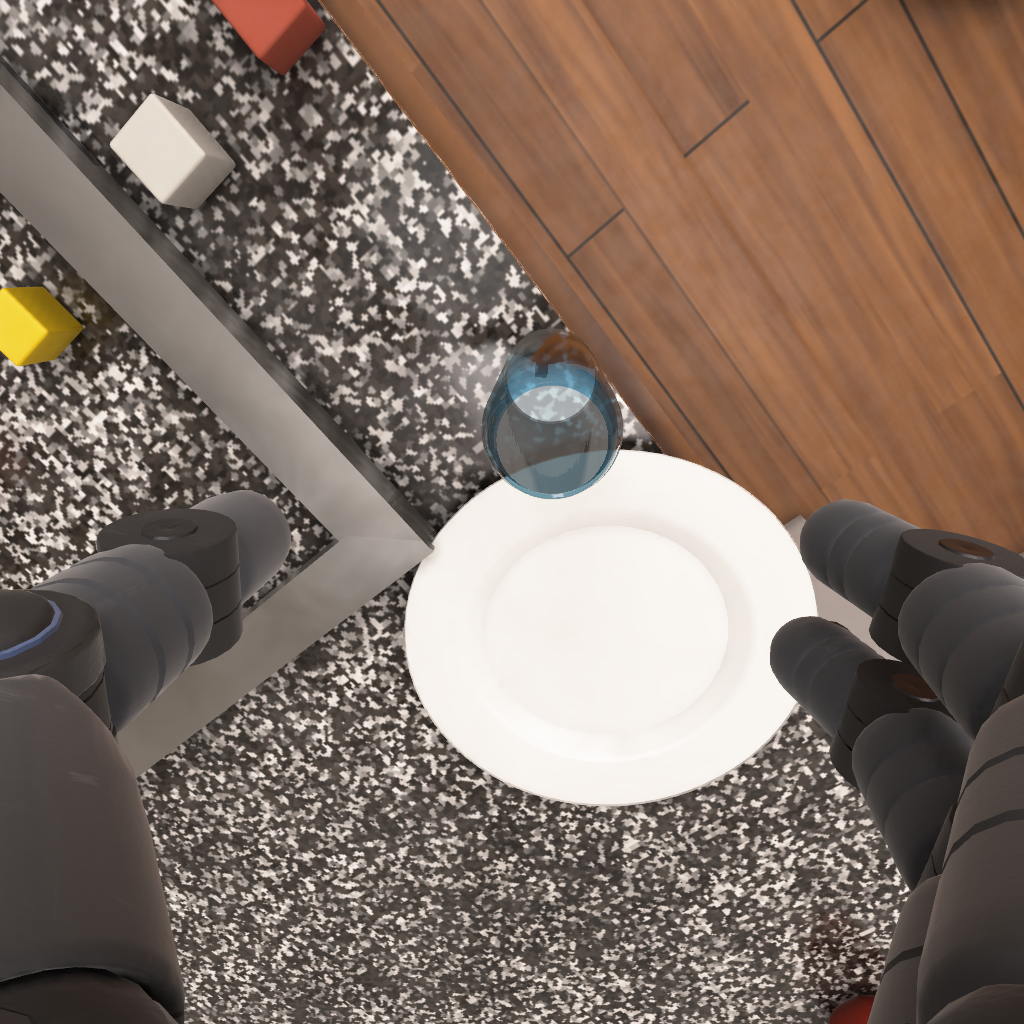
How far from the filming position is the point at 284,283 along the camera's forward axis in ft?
1.16

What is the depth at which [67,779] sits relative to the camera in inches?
2.57

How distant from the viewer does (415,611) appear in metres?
0.40

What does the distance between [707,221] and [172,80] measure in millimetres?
1037

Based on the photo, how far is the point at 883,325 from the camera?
120.5 centimetres

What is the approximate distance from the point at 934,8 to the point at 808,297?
46.2cm

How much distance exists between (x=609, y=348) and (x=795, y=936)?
48.8cm

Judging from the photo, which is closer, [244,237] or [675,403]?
[244,237]

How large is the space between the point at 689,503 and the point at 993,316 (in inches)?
47.19

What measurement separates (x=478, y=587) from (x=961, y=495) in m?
1.32

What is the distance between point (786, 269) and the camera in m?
1.18

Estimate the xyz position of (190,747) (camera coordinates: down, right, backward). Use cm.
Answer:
(17.6, -24.0, -47.6)

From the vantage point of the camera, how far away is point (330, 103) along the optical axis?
0.32 meters

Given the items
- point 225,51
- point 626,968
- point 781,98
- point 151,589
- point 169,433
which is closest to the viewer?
point 151,589

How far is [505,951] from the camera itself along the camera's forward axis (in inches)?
21.12

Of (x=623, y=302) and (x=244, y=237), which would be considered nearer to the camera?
(x=244, y=237)

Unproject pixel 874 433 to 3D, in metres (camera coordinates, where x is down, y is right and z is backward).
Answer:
(-0.158, 0.728, -1.278)

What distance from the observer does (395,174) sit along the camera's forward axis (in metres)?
0.33

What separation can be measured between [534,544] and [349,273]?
0.618ft

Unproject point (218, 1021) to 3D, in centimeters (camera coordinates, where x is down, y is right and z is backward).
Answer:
(47.4, -27.3, -59.1)

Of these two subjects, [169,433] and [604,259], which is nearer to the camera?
[169,433]

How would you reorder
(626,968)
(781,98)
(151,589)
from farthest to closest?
(781,98), (626,968), (151,589)

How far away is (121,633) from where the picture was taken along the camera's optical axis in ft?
0.32
